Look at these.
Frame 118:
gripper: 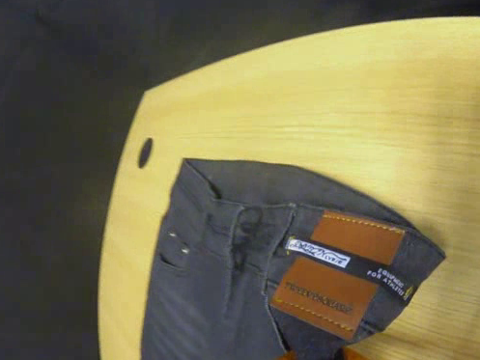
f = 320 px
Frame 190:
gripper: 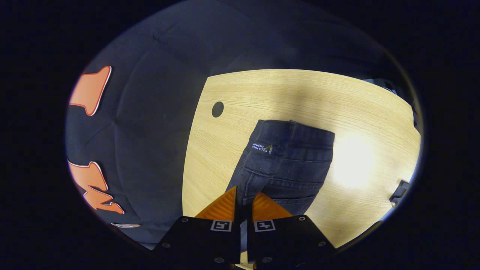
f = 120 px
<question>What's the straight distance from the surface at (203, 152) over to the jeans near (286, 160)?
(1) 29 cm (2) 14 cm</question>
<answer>(1) 29 cm</answer>
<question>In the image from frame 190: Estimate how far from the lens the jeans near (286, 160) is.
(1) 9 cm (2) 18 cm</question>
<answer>(2) 18 cm</answer>
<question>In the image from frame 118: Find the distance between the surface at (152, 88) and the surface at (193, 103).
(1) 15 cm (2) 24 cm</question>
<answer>(2) 24 cm</answer>
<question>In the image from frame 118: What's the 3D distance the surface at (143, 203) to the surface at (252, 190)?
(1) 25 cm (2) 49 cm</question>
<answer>(1) 25 cm</answer>
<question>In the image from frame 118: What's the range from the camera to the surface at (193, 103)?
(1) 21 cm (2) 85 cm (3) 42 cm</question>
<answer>(3) 42 cm</answer>
